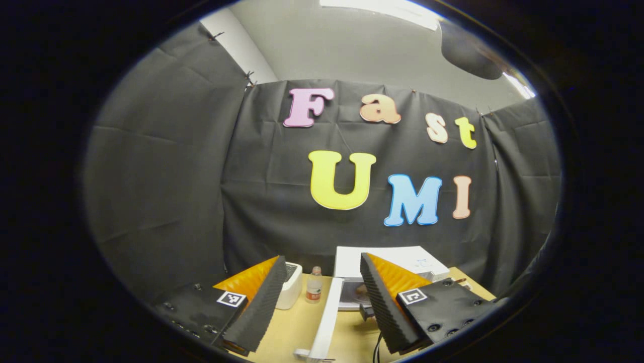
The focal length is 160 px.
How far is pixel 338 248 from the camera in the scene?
67.6cm

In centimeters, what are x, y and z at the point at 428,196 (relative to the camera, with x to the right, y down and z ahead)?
(62.4, 7.5, 78.7)

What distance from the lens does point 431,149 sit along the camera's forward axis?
2.672ft

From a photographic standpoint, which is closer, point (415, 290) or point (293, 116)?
point (415, 290)

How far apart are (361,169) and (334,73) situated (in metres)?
2.189

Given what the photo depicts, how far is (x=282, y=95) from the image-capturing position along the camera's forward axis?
889mm

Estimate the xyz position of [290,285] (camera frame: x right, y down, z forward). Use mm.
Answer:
(-113, 410, 470)

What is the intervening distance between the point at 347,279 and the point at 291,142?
0.783 meters

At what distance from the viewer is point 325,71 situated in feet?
6.334

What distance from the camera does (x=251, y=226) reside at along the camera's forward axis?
79.1cm

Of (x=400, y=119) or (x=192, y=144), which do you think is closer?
(x=192, y=144)

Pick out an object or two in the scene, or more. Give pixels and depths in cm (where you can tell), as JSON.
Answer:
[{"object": "wooden table", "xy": [296, 323]}, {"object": "white microwave oven", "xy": [397, 260], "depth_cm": 53.2}, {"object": "small white box-shaped appliance", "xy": [291, 287], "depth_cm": 46.1}, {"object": "black cable", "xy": [376, 347]}, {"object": "red label", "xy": [313, 296], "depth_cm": 49.8}]

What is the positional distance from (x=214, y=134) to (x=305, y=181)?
1.975ft

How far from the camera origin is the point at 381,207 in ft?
2.602

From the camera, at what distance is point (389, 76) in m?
1.713

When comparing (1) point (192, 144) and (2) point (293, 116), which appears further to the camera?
(2) point (293, 116)

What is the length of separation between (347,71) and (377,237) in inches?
98.46

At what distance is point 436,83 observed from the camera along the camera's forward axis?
1.437m
